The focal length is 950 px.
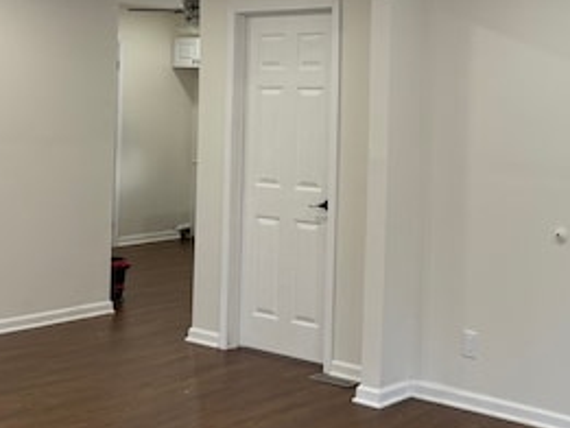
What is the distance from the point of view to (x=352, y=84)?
527 cm

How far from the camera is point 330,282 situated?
17.8 feet

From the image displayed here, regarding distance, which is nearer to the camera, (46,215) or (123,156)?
(46,215)

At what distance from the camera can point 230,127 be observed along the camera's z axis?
231 inches

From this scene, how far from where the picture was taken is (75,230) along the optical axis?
6806mm

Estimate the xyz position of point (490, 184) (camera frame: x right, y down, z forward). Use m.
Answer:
(1.04, -0.15, 4.73)

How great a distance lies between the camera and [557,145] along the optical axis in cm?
443

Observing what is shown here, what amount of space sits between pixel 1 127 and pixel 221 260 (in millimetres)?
1708

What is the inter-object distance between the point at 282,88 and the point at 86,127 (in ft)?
5.83

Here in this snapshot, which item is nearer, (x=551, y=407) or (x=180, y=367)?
(x=551, y=407)

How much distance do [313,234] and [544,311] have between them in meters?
1.54

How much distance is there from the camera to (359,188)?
5.29 m

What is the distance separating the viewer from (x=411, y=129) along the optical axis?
4.95m

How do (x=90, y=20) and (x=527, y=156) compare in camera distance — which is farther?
(x=90, y=20)

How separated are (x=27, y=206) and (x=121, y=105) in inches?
139

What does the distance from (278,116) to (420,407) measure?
74.4 inches

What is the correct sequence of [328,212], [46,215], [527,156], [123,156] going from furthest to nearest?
[123,156]
[46,215]
[328,212]
[527,156]

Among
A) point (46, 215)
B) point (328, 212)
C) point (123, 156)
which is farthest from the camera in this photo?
point (123, 156)

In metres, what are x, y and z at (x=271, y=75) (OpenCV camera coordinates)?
(-0.08, -0.84, 5.73)

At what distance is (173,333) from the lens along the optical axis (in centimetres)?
643

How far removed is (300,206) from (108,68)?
2.05 metres

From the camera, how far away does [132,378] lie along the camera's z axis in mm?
5435

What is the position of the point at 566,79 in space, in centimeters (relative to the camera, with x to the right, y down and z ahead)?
(133, -63, 436)
